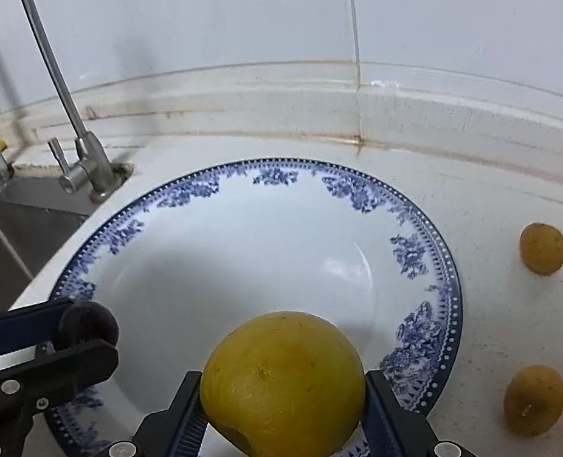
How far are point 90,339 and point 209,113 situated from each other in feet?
0.794

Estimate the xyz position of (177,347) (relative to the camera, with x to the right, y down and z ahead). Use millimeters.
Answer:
(-48, 54, 162)

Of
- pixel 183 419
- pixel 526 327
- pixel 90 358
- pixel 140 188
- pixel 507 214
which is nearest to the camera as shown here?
pixel 183 419

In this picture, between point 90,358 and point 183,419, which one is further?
point 90,358

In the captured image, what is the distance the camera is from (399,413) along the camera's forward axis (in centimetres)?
8.7

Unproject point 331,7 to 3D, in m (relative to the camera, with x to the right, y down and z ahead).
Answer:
(0.035, -0.161, 0.236)

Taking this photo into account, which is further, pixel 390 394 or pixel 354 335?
pixel 354 335

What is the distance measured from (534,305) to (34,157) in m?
0.565

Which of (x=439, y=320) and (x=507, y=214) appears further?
(x=507, y=214)

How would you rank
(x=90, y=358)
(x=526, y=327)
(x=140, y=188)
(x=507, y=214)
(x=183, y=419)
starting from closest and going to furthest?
(x=183, y=419), (x=90, y=358), (x=526, y=327), (x=507, y=214), (x=140, y=188)

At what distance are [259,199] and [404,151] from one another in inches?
4.67

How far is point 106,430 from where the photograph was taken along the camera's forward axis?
127 mm

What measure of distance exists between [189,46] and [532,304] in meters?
0.323

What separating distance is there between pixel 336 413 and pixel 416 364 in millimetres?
57

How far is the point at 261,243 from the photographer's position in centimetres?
20.7

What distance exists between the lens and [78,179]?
0.291m

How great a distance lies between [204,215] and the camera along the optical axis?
0.767ft

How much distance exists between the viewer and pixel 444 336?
0.447 ft

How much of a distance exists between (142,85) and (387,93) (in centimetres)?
24.1

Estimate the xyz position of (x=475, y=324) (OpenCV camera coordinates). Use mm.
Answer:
(90, 42, 151)

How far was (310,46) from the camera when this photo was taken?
26.4 cm

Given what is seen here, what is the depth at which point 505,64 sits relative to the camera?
20.7 centimetres

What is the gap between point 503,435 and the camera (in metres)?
0.110
